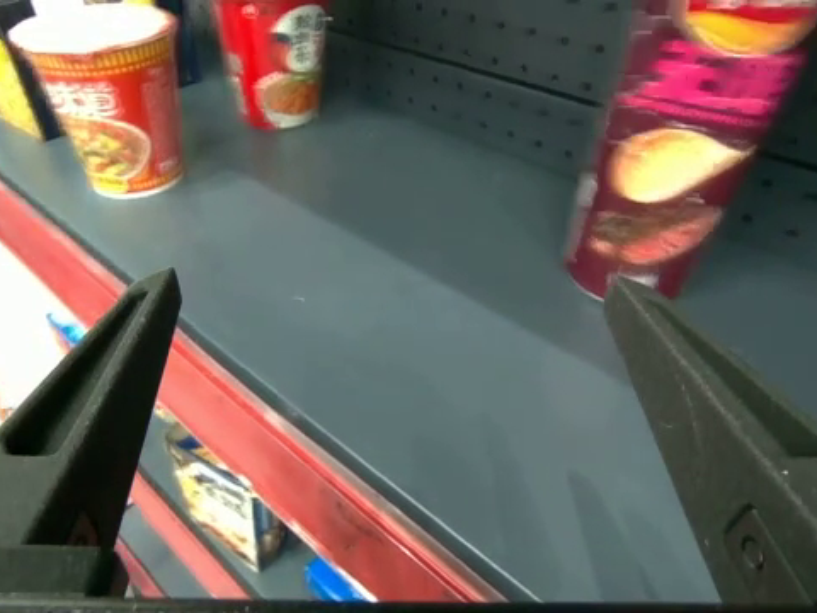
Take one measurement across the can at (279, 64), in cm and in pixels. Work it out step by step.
Actual size ≈ 7.5 cm
Endpoints: (225, 64), (320, 64)
Size in pixels = 320 - 225 = 95 px
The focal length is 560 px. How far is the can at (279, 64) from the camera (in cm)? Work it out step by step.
Distance from the camera = focal length × actual size / size in pixels = 560 × 7.5 / 95 = 44.2 cm
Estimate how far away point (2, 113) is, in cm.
47.6
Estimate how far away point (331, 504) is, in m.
0.236
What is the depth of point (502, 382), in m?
0.270
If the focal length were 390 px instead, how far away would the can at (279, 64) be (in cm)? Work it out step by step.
Distance from the camera = focal length × actual size / size in pixels = 390 × 7.5 / 95 = 30.8 cm
